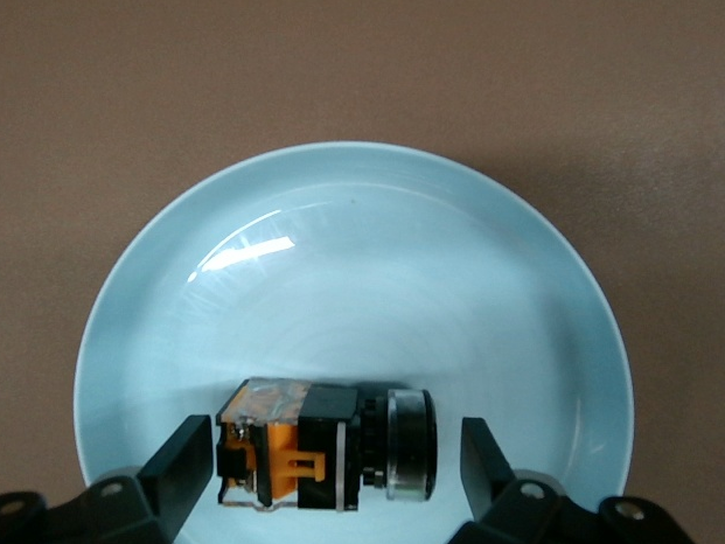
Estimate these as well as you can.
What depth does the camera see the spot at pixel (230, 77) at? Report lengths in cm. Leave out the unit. 15.8
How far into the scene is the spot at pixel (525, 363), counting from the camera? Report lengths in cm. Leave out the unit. 15.5
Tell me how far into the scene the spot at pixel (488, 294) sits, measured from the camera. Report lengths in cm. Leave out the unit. 15.2
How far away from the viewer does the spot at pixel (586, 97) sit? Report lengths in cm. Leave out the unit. 15.3
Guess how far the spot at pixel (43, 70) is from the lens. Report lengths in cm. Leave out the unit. 16.0
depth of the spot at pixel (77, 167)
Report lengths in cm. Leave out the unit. 16.3
